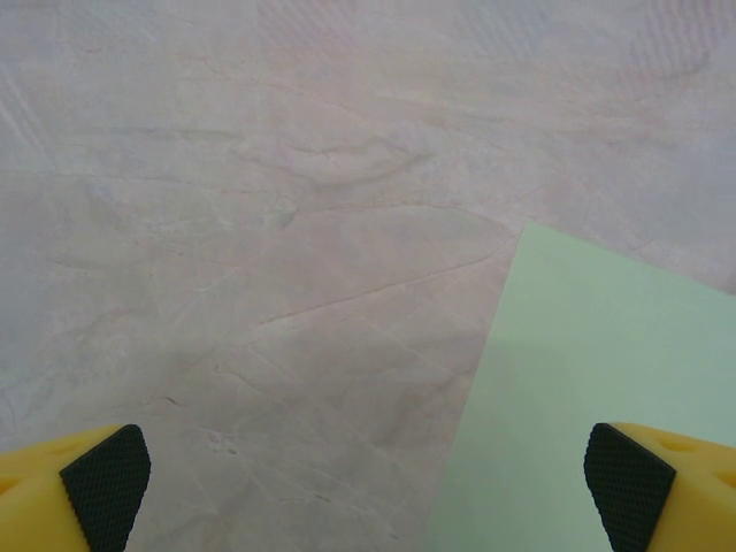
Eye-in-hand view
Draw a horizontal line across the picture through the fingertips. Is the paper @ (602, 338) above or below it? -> In the picture, the paper @ (602, 338) is above the fingertips.
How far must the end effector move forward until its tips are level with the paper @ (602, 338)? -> Still 81 millimetres.
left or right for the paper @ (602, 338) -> Hmm, right.
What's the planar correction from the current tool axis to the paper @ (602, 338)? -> The gripper should go 95 millimetres right and 27 millimetres down.
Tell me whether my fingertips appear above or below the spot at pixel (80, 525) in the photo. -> In the photo, the fingertips are above the spot at pixel (80, 525).
